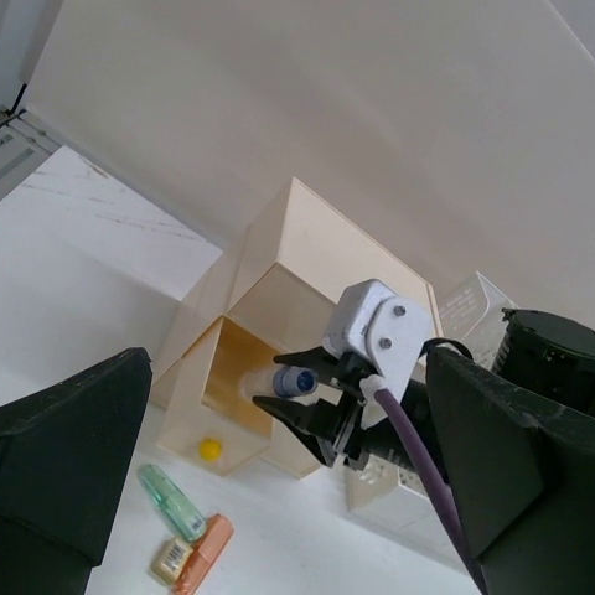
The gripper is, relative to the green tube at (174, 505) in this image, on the right.
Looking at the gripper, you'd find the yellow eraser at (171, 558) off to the left in this shot.
